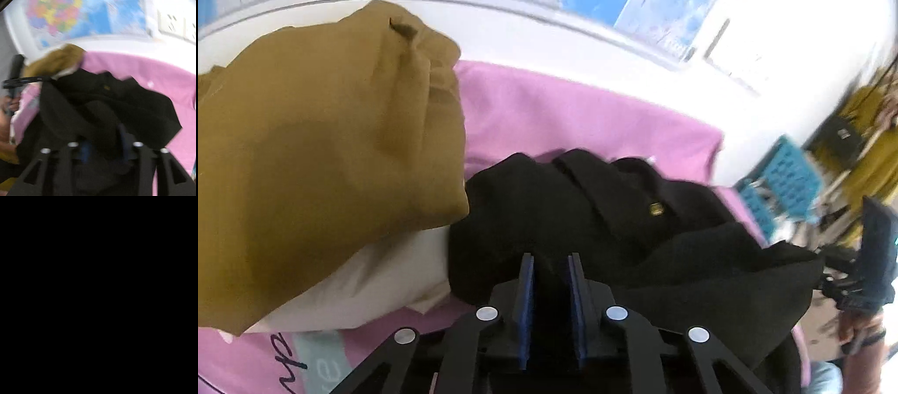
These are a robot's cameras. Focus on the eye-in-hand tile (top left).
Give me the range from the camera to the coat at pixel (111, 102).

0.233m

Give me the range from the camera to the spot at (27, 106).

0.380m

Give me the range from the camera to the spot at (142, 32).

0.228m

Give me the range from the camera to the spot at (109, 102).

0.236m

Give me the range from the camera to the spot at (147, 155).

0.059m

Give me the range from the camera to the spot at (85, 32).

0.345m

